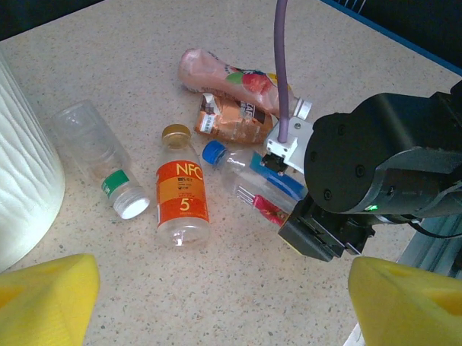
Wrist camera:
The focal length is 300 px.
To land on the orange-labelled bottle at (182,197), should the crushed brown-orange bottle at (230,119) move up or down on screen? Down.
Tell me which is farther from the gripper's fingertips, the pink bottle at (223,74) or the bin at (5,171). The pink bottle.
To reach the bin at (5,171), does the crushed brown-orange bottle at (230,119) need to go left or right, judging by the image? Left.
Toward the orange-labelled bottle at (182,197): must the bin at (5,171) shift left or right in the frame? Right.
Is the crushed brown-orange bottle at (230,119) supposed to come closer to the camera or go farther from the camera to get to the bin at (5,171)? Closer.
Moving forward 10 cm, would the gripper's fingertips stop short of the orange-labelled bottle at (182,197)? Yep.
